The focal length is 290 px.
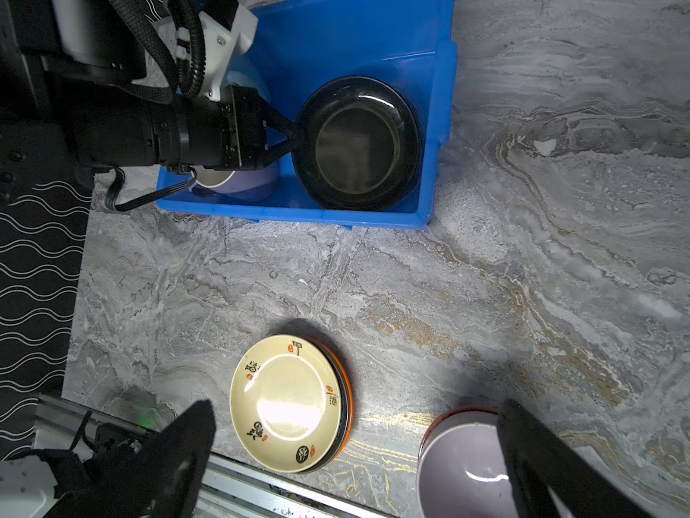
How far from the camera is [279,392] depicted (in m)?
0.399

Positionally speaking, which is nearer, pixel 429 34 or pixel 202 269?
pixel 429 34

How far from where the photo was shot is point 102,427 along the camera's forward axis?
517mm

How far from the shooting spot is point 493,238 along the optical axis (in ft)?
1.051

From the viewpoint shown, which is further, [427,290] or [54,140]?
[427,290]

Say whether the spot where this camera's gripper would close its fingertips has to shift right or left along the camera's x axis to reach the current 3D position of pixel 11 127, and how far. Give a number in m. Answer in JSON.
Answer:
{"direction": "left", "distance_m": 0.189}

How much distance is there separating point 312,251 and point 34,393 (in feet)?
2.191

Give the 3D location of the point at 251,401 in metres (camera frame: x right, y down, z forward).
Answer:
(-0.124, 0.177, 0.396)

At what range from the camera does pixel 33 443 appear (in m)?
0.605

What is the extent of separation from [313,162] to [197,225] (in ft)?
0.825

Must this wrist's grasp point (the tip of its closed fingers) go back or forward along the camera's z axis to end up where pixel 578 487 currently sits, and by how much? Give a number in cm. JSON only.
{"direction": "back", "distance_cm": 3.4}

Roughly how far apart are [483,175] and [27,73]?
38.0 centimetres

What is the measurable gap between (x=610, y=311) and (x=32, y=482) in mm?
636

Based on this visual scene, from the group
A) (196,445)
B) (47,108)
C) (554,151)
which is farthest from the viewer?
(554,151)

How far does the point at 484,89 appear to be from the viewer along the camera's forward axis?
1.109ft

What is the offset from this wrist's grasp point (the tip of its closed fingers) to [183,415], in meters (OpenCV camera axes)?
(-0.049, -0.006, -0.009)

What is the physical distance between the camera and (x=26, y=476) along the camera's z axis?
33.9 cm

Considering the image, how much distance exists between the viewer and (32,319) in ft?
1.976

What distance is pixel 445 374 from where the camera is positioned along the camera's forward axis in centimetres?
32.7

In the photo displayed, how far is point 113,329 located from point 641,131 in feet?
2.659

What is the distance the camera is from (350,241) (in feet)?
1.271

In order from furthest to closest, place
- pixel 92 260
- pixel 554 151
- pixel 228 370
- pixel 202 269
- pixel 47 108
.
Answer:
pixel 92 260 → pixel 202 269 → pixel 228 370 → pixel 554 151 → pixel 47 108

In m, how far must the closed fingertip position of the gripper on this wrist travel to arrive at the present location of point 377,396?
0.284

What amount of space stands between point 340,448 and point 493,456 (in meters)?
0.168

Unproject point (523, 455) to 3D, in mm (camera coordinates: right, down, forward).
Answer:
(50, 51, 81)

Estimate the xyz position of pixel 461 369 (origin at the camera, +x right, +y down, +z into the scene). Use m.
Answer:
(0.129, 0.115, 0.321)

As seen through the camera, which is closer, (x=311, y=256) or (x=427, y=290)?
(x=427, y=290)
